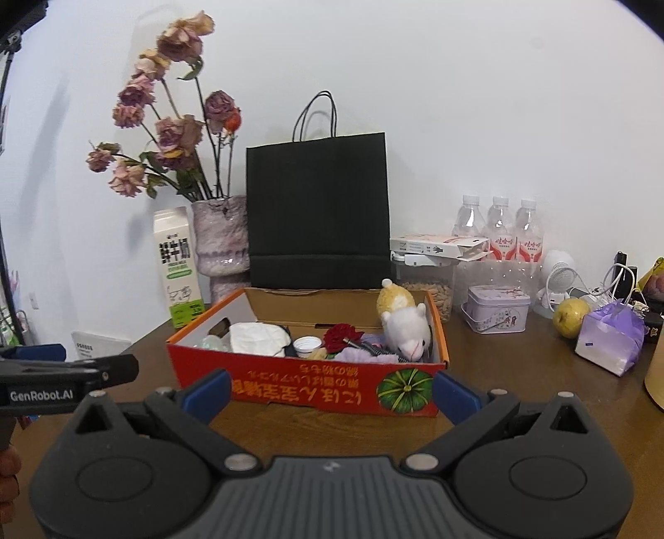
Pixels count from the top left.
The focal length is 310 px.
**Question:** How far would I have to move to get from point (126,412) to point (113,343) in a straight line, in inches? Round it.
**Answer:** 42 inches

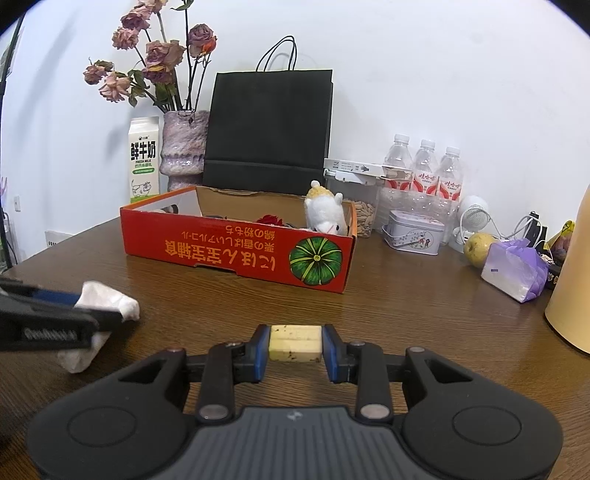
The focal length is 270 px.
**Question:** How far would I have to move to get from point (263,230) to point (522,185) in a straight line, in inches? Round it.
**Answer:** 26 inches

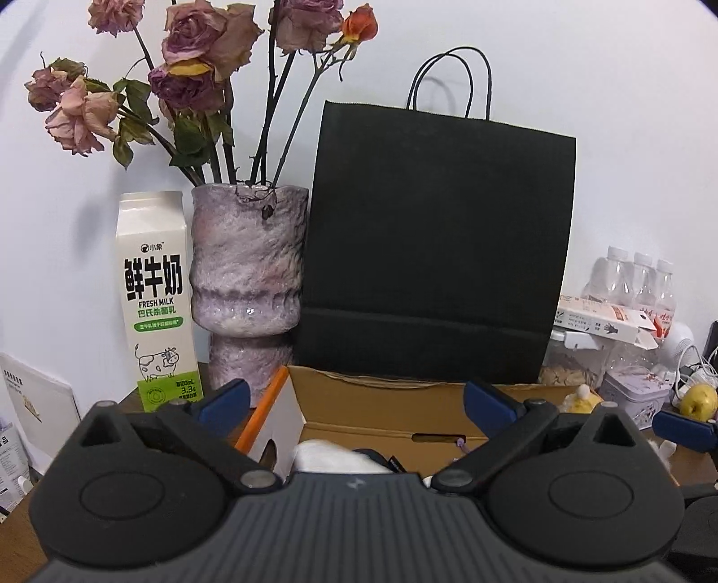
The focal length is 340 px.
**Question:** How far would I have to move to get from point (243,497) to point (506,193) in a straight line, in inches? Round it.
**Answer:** 12 inches

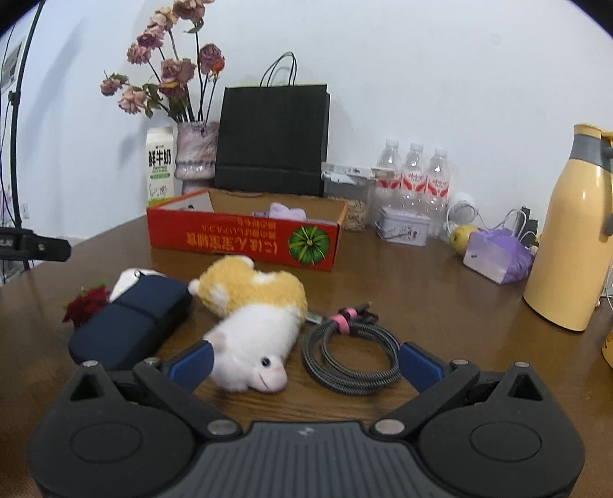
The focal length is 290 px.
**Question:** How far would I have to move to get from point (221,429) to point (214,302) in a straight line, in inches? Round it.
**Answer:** 8 inches

